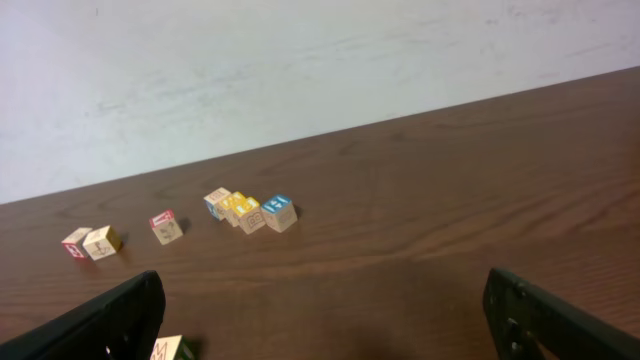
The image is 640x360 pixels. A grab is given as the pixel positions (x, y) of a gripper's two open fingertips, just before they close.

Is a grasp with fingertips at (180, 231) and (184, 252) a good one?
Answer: No

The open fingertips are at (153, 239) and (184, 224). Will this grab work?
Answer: Yes

